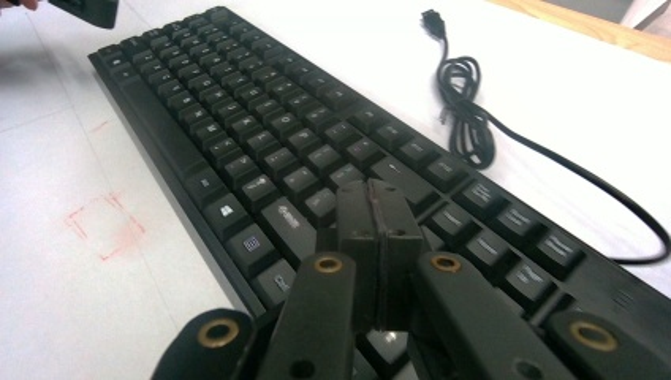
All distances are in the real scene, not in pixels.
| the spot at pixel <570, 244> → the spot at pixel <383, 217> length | 10.5 centimeters |
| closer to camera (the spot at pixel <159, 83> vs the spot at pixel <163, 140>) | the spot at pixel <163, 140> |
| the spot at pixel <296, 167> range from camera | 18.4 centimeters |
